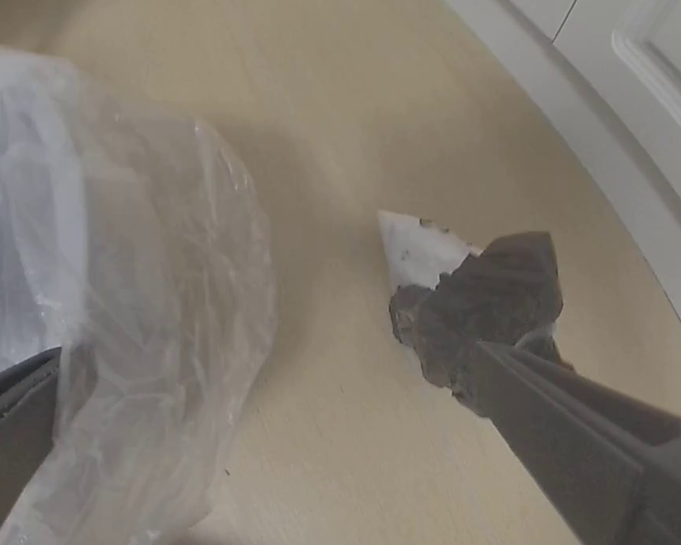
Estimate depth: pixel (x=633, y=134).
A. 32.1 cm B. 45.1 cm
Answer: A
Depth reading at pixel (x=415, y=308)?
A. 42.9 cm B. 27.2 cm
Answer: B
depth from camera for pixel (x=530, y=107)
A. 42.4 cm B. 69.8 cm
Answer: A
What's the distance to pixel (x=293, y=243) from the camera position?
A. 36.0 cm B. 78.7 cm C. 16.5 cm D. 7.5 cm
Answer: A
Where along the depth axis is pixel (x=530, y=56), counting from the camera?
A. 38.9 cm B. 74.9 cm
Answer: A
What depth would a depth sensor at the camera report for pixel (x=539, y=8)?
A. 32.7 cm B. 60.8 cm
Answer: A
